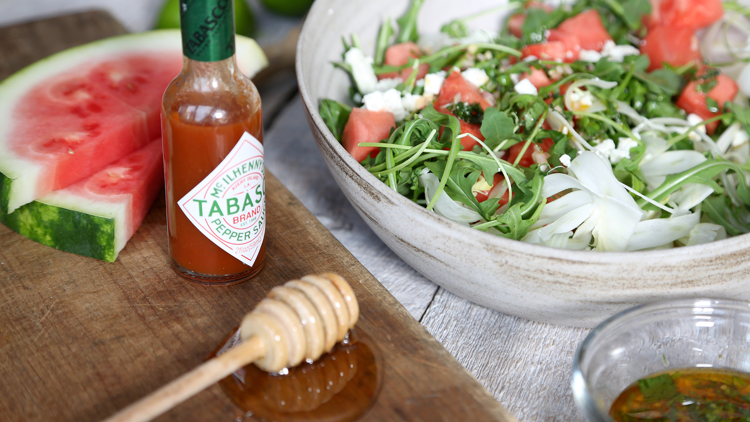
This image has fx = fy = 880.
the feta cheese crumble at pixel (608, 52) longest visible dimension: 28 mm
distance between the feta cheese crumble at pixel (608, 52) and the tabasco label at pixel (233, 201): 208 mm
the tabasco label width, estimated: 42 mm
